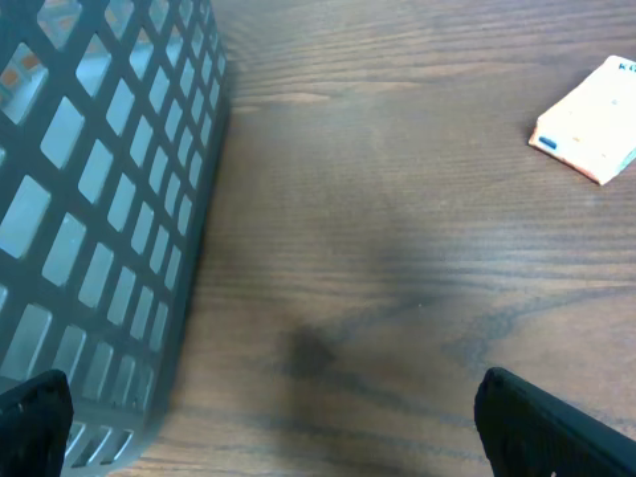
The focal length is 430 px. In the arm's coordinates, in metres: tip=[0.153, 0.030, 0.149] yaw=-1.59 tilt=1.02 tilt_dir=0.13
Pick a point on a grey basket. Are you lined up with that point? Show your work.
Grey basket: at (36, 114)
Going straight down, the gripper lands at: (343, 453)
Error right in the image: about -0.071 m
Error up in the image: about 0.083 m
Image right, in the arm's axes = (cos(yaw), sin(yaw)) = (cos(-1.59), sin(-1.59)) = (-0.019, -1.000)
Image up, in the arm's axes = (-sin(yaw), cos(yaw)) = (1.000, -0.019)
Move = error right * image right + error up * image up = -0.071 * (-0.019, -1.000) + 0.083 * (1.000, -0.019) = (0.084, 0.069) m
Goal = tip + move = (0.153, 0.030) + (0.084, 0.069) = (0.237, 0.099) m
Distance to move = sqrt(0.084^2 + 0.069^2) = 0.109 m
Lined up (within 0.02 m)? 0.109 >= 0.02, so no
